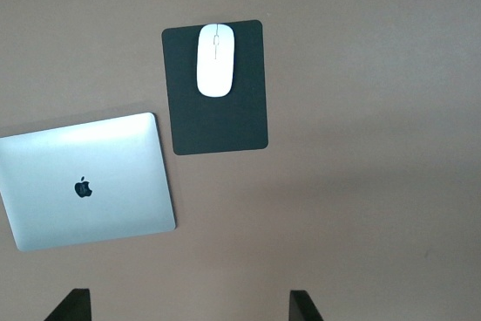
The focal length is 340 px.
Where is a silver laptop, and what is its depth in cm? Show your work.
Position in the image: (83, 182)
Edge pixels: (3, 198), (165, 170)
Size in the image = sqrt((165 - 3)^2 + (198 - 170)^2) = 164 px
Physical size: about 30.4 cm
Depth = focal length * physical size / size in the image = 340 * 30.4 / 164 = 63.0 cm
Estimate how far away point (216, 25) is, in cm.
52.3
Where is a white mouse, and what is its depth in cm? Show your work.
Position in the image: (217, 41)
Edge pixels: (215, 23), (215, 97)
Size in the image = 97 - 23 = 74 px
Physical size: about 11.1 cm
Depth = focal length * physical size / size in the image = 340 * 11.1 / 74 = 51.0 cm
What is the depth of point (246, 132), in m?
0.581
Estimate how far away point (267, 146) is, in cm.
58.5
